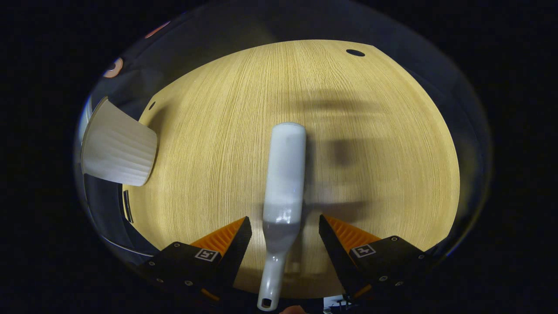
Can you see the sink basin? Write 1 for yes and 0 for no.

0

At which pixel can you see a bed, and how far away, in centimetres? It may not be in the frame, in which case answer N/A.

N/A

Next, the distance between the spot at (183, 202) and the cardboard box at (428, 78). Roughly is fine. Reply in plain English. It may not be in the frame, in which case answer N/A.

N/A

